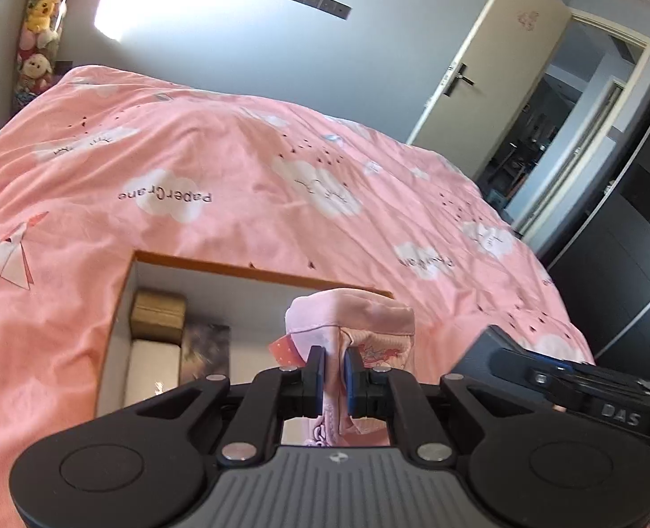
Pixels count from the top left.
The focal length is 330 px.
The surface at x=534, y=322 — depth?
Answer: 0.569 meters
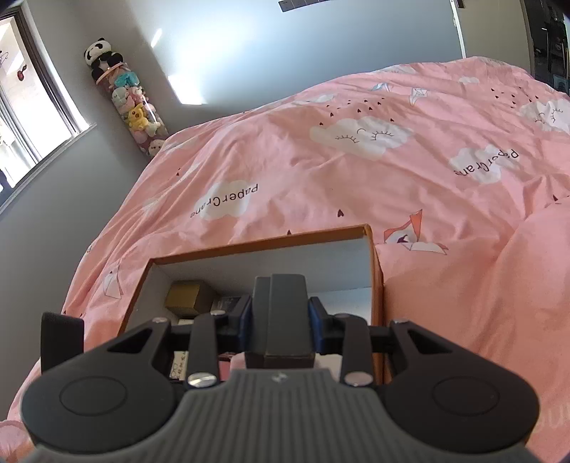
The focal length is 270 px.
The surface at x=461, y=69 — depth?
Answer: 0.676 meters
